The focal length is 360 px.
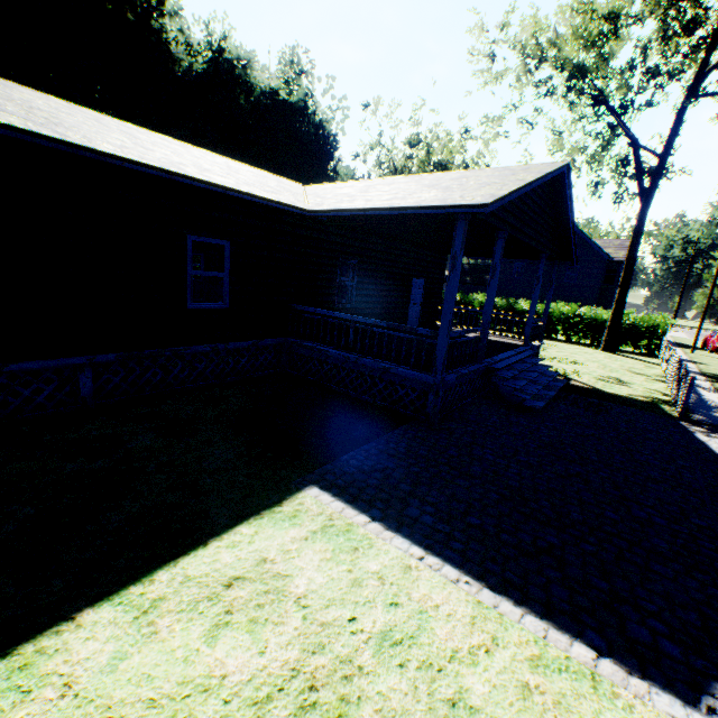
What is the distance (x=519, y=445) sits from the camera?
736cm

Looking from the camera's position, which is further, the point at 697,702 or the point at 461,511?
the point at 461,511

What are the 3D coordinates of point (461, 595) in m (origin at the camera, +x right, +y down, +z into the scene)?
(1.05, 2.42, 3.67)

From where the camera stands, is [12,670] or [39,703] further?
[12,670]

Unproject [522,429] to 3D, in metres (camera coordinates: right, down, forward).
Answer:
(3.76, 1.61, 8.27)

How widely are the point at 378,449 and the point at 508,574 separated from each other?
3007 mm

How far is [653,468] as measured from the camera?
6957 millimetres

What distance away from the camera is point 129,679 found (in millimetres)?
2656

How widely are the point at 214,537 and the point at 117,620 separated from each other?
3.70 feet

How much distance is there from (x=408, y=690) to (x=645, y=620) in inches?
103

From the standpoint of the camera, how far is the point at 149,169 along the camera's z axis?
5.91 meters

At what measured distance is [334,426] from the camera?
24.2 feet

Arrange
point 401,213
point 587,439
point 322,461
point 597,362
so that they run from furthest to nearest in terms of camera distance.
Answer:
1. point 597,362
2. point 587,439
3. point 401,213
4. point 322,461

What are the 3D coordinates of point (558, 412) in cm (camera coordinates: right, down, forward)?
(540, 144, 973)

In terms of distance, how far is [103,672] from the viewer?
2.68 metres

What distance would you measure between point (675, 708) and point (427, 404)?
550 cm

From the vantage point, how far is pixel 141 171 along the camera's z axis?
5824 mm

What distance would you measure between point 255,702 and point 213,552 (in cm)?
158

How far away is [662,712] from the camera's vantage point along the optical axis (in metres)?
2.79

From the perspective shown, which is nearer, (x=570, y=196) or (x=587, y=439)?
(x=587, y=439)

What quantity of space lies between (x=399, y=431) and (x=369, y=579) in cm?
388

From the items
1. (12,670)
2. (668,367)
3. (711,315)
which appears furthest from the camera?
(711,315)

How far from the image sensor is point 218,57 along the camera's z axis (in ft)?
108
